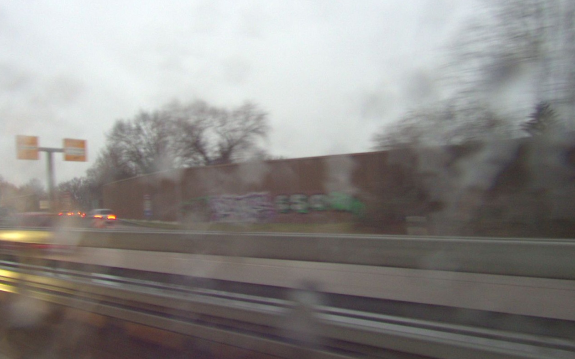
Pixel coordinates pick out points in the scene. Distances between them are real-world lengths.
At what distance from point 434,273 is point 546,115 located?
2245 cm

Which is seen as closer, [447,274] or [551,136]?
[447,274]

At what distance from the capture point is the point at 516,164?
72.4 ft

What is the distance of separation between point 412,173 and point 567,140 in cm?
740

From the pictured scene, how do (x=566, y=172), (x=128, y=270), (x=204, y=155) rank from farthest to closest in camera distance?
(x=204, y=155) → (x=566, y=172) → (x=128, y=270)

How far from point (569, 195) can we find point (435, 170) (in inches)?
223

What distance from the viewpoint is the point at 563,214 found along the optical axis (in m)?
19.8

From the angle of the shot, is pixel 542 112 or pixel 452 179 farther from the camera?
pixel 452 179

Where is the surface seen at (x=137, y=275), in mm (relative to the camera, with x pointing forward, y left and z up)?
(9512, 3274, -2042)

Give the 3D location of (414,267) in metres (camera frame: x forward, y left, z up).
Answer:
(2.80, -0.74, -0.51)

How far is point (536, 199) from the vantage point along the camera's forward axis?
20.2 metres

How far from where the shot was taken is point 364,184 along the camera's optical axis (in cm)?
3184

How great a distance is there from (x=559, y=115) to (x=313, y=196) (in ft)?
52.3

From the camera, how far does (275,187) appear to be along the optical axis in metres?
35.3

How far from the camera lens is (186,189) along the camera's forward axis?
4002 centimetres

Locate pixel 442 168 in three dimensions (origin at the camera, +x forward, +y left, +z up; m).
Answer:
(25.05, -7.91, 0.50)

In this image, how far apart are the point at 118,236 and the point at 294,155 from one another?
30.3m

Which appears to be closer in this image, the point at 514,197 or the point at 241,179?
the point at 514,197

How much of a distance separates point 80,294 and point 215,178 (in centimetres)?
1517

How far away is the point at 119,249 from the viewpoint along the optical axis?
433 cm

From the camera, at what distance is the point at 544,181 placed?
80.0ft

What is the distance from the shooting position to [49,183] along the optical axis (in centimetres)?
3565

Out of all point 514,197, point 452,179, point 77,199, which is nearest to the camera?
point 514,197
